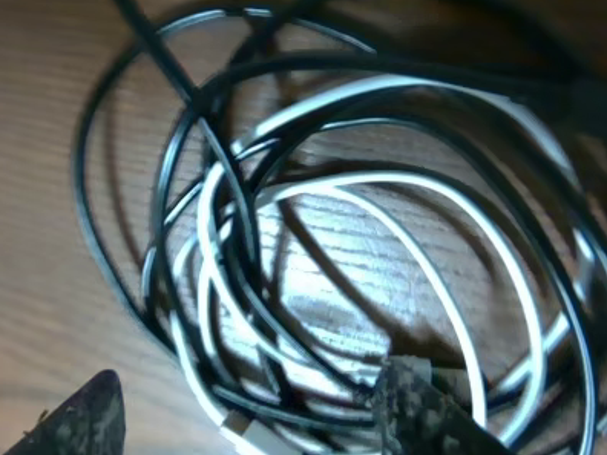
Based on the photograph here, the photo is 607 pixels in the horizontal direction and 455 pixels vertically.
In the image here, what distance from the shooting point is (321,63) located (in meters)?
0.134

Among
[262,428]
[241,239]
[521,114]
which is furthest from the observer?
[262,428]

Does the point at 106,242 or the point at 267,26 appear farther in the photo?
the point at 106,242

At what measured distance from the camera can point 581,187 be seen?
13.4cm

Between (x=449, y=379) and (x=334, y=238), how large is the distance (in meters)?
0.056

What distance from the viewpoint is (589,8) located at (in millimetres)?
121

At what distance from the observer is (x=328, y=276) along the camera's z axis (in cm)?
15.7

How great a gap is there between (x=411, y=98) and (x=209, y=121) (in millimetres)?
56

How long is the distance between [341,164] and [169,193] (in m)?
0.057

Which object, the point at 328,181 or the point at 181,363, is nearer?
the point at 328,181

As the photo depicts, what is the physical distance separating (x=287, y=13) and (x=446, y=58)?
0.043 m

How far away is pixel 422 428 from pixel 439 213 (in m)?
0.075

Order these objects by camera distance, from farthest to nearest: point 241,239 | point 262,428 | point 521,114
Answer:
point 262,428, point 241,239, point 521,114

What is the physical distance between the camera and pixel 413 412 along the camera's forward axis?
8.4cm

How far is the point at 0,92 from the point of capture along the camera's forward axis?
162 millimetres

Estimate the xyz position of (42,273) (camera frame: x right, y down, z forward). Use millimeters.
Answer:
(-103, 18, 185)

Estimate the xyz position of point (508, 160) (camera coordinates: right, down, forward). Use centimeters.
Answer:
(5.2, -1.7, 13.5)

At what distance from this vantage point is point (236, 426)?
174 mm

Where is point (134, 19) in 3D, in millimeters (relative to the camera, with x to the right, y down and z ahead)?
(-50, -62, 143)

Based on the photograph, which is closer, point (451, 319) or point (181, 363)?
point (451, 319)

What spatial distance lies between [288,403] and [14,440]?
0.496ft

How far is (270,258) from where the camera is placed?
159 mm

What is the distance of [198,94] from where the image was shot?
0.478ft
